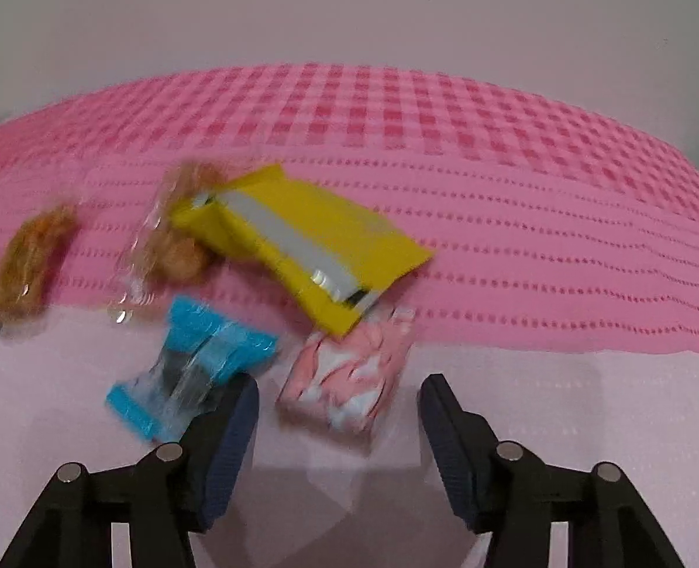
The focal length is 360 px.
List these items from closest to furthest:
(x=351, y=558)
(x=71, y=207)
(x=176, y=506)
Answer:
(x=176, y=506) → (x=351, y=558) → (x=71, y=207)

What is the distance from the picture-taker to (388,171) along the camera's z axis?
20.4 cm

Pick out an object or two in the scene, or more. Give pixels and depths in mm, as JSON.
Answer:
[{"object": "pink tablecloth", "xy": [575, 419], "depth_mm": 121}, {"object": "pink-and-white packet", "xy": [347, 381], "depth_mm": 107}]

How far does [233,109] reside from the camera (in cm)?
25.3

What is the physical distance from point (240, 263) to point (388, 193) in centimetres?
8.8

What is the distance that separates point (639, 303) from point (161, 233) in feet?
0.815

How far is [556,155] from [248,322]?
247mm

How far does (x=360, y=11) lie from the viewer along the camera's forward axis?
26.8 centimetres

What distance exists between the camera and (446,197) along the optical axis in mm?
192

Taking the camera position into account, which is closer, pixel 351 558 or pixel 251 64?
pixel 351 558

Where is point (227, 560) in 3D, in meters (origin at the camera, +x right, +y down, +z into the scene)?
(-0.040, 0.093, 0.090)

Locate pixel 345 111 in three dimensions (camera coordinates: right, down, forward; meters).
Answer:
(-0.002, -0.129, 0.249)

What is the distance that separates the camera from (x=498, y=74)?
0.299 metres

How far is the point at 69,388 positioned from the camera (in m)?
0.121

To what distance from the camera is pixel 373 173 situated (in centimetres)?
20.3

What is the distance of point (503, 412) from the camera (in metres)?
0.124

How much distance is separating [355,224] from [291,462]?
0.100 m

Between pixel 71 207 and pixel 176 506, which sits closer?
pixel 176 506
